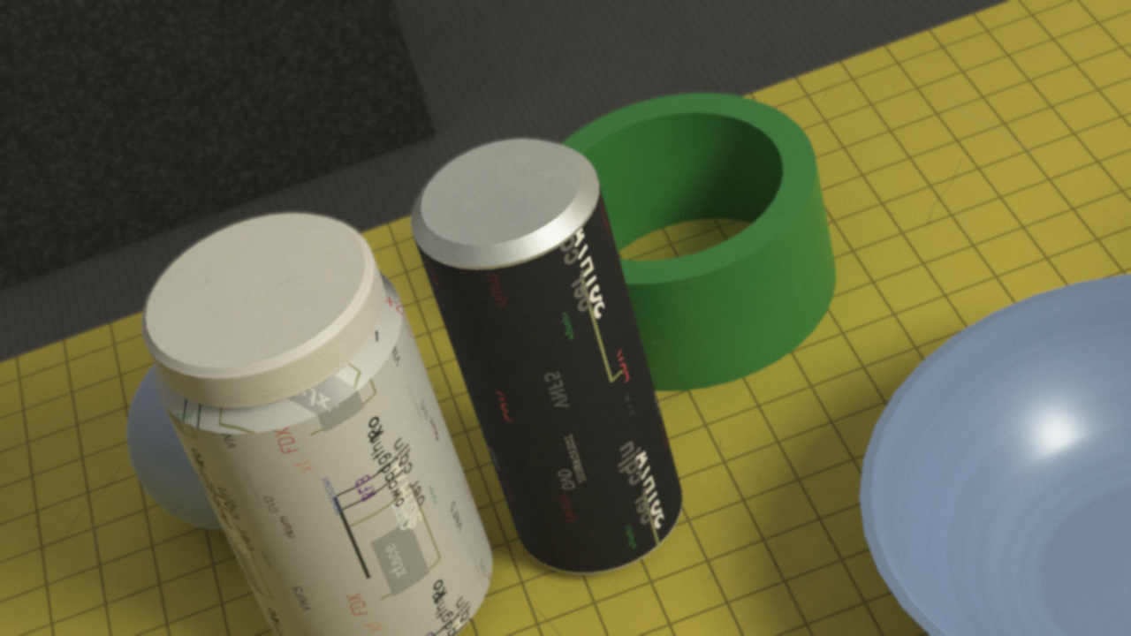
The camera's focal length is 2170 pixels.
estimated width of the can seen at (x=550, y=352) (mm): 52
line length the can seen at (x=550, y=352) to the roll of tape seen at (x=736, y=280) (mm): 108
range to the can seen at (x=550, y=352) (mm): 597
